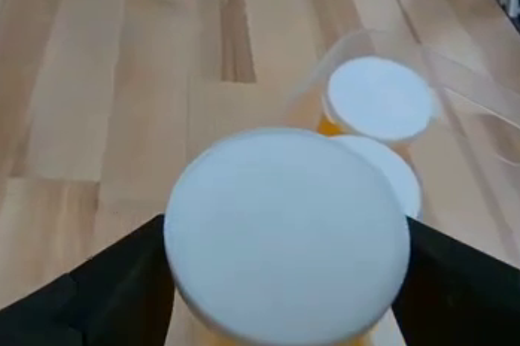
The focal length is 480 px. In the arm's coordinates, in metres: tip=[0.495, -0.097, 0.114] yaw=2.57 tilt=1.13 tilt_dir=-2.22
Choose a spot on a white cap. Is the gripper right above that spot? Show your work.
White cap: at (286, 225)
Where the gripper would land: (284, 235)
Gap right in the image ~ -0.005 m
Gap up in the image ~ -0.013 m (measured parallel to the ground, though from here the point appears above the landing spot)
Image right, in the arm's axes = (cos(yaw), sin(yaw)) = (cos(2.57), sin(2.57)) = (-0.841, 0.541)
Image up, in the arm's axes = (-sin(yaw), cos(yaw)) = (-0.541, -0.841)
Move = gap right * image right + gap up * image up = -0.005 * (-0.841, 0.541) + (-0.013) * (-0.541, -0.841) = (0.011, 0.008) m
Target = tip + move = (0.495, -0.097) + (0.011, 0.008) = (0.506, -0.089) m
Length of the move = sqrt(0.011**2 + 0.008**2) = 0.014 m
Lined up (within 0.02 m)? 0.014 < 0.02, so yes
